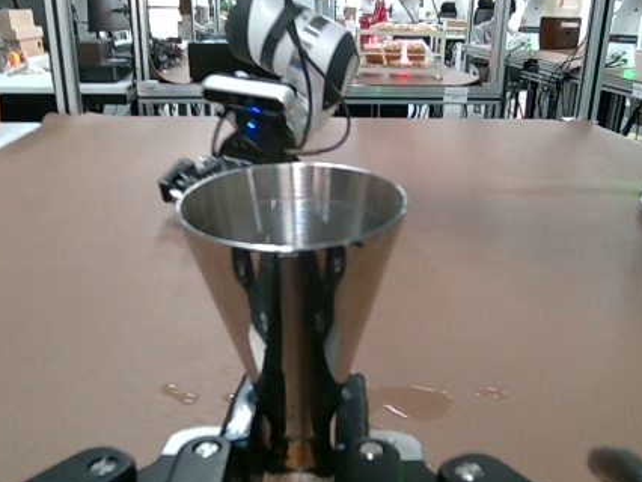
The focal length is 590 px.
Work out how far the point at (448, 163) is from the camera's viewpoint. Use a full sentence. -> The distance between the lens and the point at (448, 163) is 94.8 cm.
I need the actual distance from the point at (252, 365) to the point at (351, 378), not the on-screen one. Use a full sentence. -> The point at (252, 365) and the point at (351, 378) are 4.7 cm apart.
Which of the point at (332, 411) or the point at (388, 243) is the shorter distance from the camera? Use a full sentence. -> In the comparison between the point at (332, 411) and the point at (388, 243), the closer to the camera is the point at (388, 243).
I'd like the distance from the camera to the point at (351, 378). Use a full sentence. -> The depth of the point at (351, 378) is 16.1 cm.
Is the point at (483, 420) nearer than 20 cm to the camera or not? Write 1 for yes and 0 for no. -> 0
